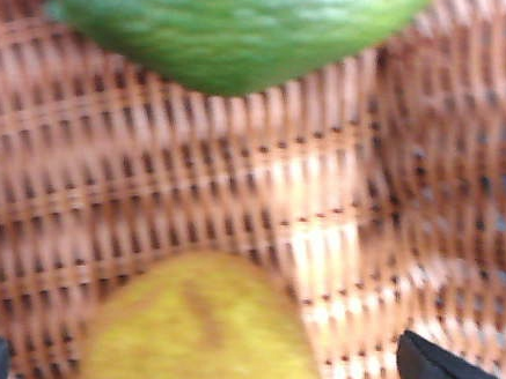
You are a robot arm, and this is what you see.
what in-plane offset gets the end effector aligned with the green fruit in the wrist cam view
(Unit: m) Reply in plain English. Roughly 0.006 m right and 0.075 m up.
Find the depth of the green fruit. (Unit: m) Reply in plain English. 0.094 m or so.
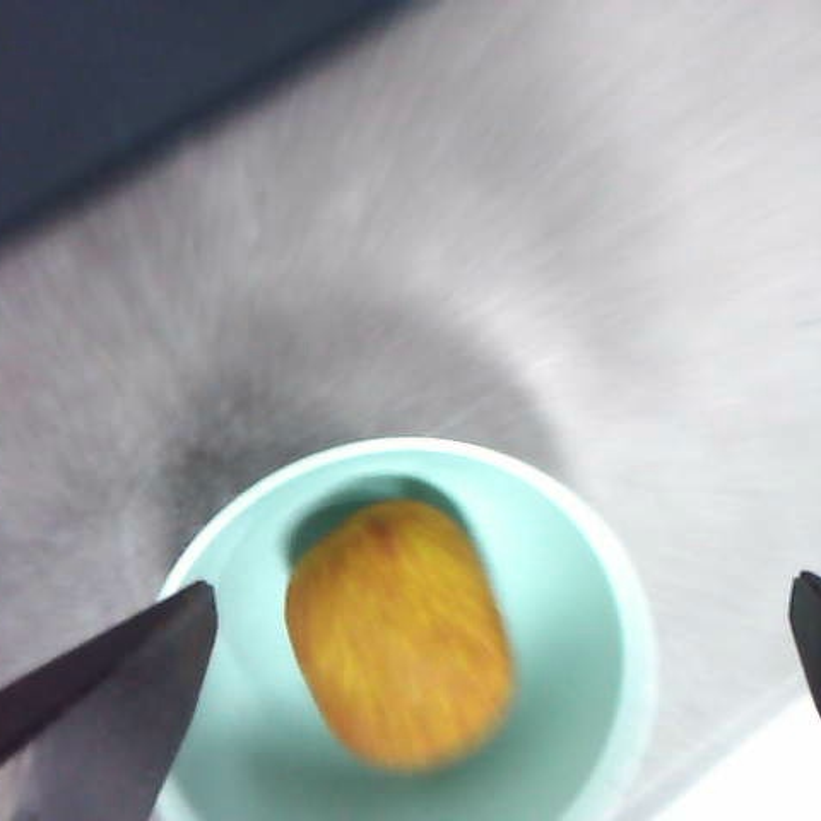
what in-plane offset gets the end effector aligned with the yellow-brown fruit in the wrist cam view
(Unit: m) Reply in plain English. Roughly 0.029 m left and 0.056 m down.
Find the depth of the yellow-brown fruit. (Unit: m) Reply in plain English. 0.205 m or so.
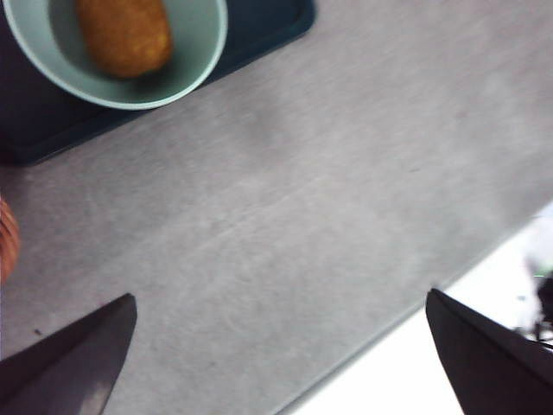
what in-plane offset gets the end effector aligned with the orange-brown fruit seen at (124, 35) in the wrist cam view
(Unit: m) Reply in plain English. Roughly 0.099 m left and 0.086 m up.
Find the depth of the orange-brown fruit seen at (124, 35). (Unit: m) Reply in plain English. 0.244 m or so.
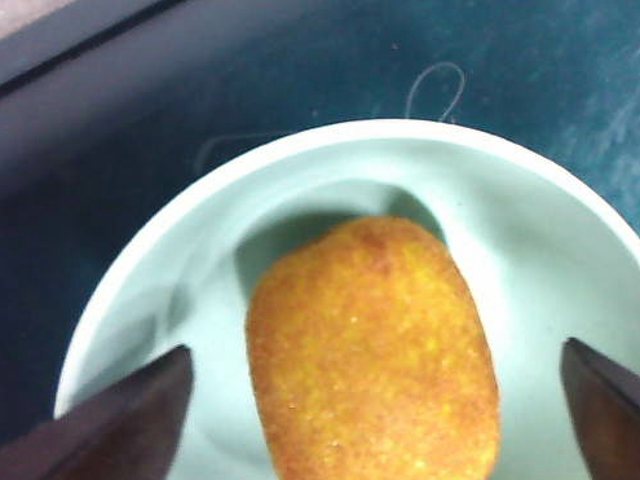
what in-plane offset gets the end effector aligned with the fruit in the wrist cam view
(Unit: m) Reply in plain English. Roughly 0.002 m left and 0.001 m down.
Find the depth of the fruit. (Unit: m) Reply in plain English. 0.120 m or so.
